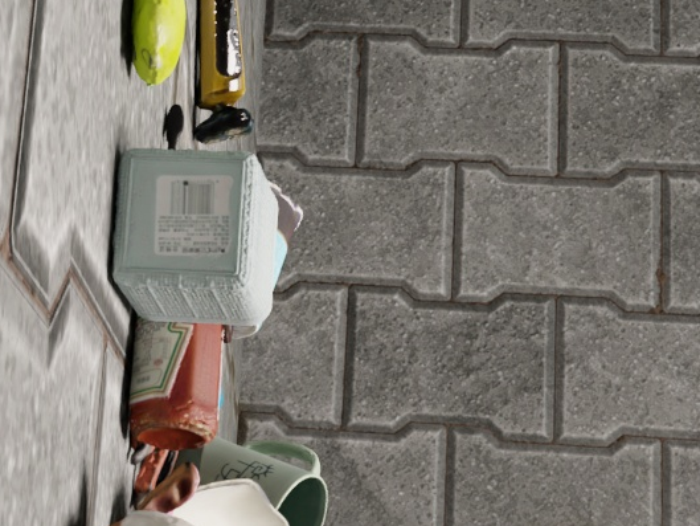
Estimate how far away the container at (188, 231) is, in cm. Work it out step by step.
Edges: (236, 152), (237, 336)
Actual size ≈ 10.9 cm
Size in pixels = √((237 − 236)² + (336 − 152)²) = 184 px
Focal length ≈ 1210 px
Depth = focal length × actual size ÷ size in pixels = 1210 × 10.9 ÷ 184 = 71.7 cm
